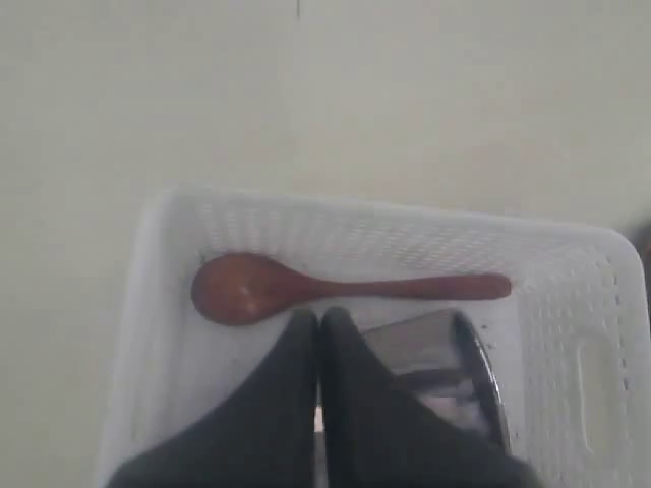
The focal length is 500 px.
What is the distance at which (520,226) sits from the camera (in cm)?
23.7

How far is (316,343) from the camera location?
95 millimetres

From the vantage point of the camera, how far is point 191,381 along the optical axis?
27.1 centimetres

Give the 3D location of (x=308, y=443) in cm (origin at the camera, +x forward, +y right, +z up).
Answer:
(6.2, -0.2, -2.7)

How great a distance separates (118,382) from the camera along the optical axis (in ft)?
0.88

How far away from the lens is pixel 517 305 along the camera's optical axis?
12.26 inches

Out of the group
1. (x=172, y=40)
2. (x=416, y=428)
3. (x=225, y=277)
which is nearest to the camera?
(x=416, y=428)

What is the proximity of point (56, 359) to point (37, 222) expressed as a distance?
0.08 m

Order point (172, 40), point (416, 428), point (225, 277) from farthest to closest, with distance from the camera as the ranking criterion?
point (172, 40)
point (225, 277)
point (416, 428)

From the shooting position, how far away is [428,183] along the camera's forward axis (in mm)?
325

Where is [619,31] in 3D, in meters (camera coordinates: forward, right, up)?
(0.385, 0.225, 0.145)

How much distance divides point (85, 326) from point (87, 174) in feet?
0.29

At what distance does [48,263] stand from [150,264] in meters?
0.06

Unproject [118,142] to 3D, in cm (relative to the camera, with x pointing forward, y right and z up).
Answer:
(30.3, -12.3, 4.7)

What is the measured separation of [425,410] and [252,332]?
0.22 meters

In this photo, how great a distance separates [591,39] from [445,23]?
115 millimetres

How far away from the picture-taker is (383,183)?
1.051ft

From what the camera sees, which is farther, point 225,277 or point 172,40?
point 172,40

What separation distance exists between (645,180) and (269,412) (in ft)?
1.20

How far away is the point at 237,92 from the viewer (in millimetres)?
323

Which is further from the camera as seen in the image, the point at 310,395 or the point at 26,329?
the point at 26,329

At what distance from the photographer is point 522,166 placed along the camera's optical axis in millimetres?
339

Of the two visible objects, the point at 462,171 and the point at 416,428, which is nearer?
the point at 416,428
